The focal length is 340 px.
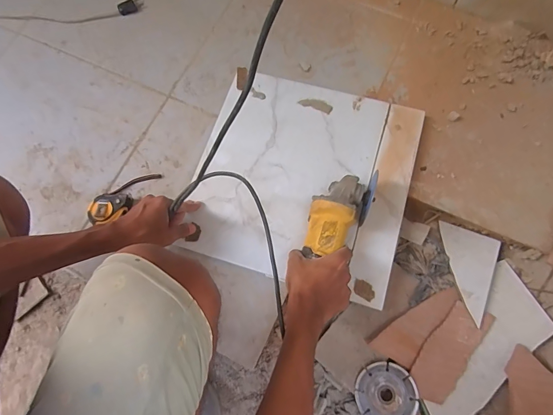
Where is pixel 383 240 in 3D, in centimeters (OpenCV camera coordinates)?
(19.0, 5.8, 59.6)

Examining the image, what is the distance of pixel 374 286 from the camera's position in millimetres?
578

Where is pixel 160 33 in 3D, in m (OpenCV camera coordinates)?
(-0.265, -0.398, 0.771)

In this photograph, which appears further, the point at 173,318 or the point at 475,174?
the point at 475,174

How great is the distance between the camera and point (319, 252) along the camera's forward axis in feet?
1.736

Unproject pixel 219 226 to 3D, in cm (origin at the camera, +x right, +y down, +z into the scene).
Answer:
(-10.6, 3.6, 62.4)

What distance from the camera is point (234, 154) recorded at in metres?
0.664

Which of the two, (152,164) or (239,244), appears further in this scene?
(152,164)

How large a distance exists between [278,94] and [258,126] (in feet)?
0.293

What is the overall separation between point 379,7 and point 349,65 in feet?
0.619

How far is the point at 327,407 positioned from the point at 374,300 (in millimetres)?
199

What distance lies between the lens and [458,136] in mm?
689

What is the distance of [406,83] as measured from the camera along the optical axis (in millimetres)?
729

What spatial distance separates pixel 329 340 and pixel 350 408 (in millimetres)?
111

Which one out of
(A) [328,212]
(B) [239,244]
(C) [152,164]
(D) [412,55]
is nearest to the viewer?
(A) [328,212]

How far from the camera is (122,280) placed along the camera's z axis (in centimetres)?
27.4

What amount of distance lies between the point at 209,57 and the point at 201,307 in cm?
61.3

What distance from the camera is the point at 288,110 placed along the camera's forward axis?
27.47 inches

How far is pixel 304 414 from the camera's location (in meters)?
0.359

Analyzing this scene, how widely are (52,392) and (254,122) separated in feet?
1.772

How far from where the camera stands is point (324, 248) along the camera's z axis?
53.3 centimetres

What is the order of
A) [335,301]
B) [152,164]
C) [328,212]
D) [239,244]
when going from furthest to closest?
1. [152,164]
2. [239,244]
3. [328,212]
4. [335,301]

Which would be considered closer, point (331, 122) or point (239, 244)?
point (239, 244)
